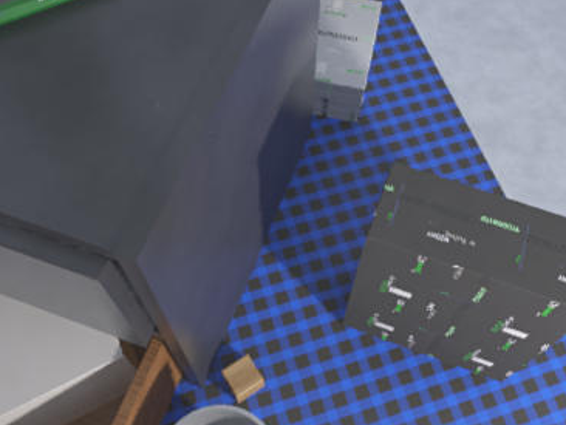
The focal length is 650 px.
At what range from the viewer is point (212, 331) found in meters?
0.536

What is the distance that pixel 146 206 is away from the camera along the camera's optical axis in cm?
32.3

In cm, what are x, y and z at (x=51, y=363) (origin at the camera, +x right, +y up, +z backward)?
(-16.6, -10.9, -47.9)

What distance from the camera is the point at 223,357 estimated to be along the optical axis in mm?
588

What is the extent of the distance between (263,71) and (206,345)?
9.11 inches

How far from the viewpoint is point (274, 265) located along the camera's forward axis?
2.057 ft

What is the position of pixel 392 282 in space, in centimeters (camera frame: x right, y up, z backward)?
(8.0, -5.0, -47.2)

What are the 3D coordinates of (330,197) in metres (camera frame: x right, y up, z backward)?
(0.048, 0.016, -0.660)

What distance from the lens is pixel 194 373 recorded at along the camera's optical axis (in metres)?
0.522

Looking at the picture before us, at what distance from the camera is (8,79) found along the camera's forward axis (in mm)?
358

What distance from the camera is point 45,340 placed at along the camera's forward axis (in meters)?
0.486

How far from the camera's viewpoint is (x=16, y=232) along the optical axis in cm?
33.2

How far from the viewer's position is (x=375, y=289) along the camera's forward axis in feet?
1.631
